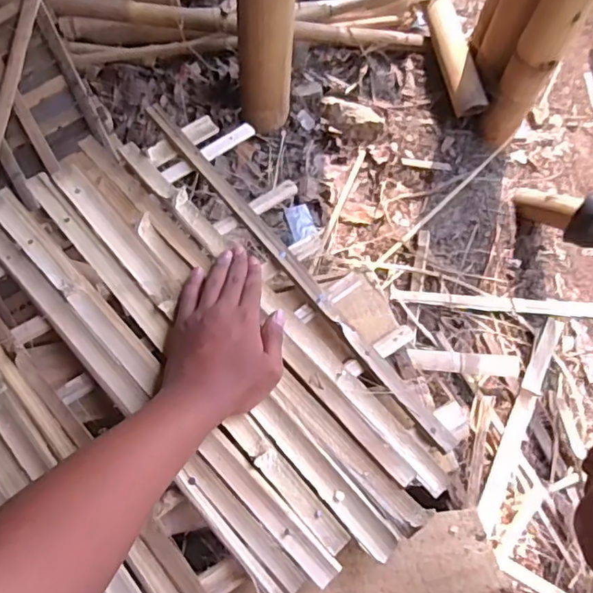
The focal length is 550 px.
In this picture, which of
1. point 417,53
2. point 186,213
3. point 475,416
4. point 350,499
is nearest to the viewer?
point 350,499

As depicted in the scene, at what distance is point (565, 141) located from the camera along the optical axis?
1.27 meters

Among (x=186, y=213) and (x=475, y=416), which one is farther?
(x=475, y=416)

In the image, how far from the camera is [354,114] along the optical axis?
115.3 centimetres

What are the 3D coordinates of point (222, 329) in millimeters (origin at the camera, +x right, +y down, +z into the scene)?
(-69, 31, 490)

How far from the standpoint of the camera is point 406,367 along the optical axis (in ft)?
1.84

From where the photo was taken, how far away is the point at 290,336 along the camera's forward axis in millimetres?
535

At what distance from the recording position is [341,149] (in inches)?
44.73

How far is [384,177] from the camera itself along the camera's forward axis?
1.13m

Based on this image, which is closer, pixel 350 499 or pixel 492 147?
pixel 350 499

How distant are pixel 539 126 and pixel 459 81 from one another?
0.26m

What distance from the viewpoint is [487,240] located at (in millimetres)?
1098

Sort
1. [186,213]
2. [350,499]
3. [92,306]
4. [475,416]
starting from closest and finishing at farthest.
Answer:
[350,499] < [92,306] < [186,213] < [475,416]

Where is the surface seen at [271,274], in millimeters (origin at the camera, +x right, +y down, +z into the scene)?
(-29, -22, 580)

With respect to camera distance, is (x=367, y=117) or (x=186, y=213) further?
(x=367, y=117)

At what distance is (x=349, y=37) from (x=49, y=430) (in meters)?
1.05

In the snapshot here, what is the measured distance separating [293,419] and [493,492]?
19.66 inches

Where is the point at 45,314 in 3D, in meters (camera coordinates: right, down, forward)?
(-0.244, 0.017, 0.505)

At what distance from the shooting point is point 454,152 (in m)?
1.17

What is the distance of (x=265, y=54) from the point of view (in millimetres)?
1015

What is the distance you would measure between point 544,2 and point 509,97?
160mm

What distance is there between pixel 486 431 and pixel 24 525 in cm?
77.0

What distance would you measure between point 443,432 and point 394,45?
0.99 metres
